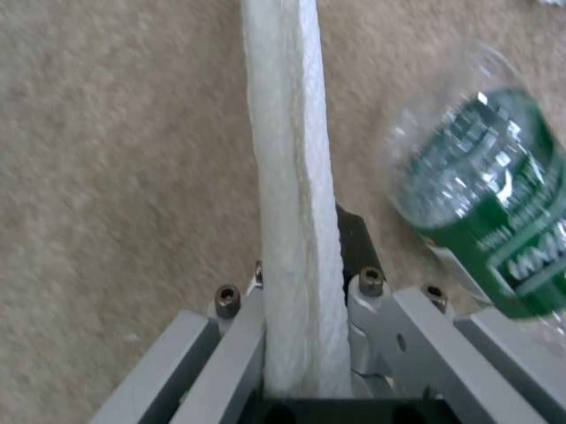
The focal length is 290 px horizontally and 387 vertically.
<question>How far back from the lens is the spot at pixel (x=232, y=105)? Measure in centimeters. Digits only.</question>
<answer>14.0</answer>
<question>how far is it the spot at pixel (x=232, y=105) to the spot at pixel (x=351, y=42)
Measure in centimeters. Digits only.</question>
<answer>6.8</answer>
<question>Find the depth of the spot at pixel (x=434, y=229). Measure in centimeters. Digits only.</question>
<answer>12.3</answer>
<question>distance between the spot at pixel (x=169, y=125) and the spot at pixel (x=207, y=87)? Measure in centimeters. Digits only.</question>
<answer>2.3</answer>
<question>quick q: the spot at pixel (x=351, y=42) under 7.4 cm from the cam?</question>
<answer>no</answer>
<question>Where along the depth axis is the spot at pixel (x=207, y=87), counting from the camera? Measure in centimeters. Digits only.</question>
<answer>13.8</answer>
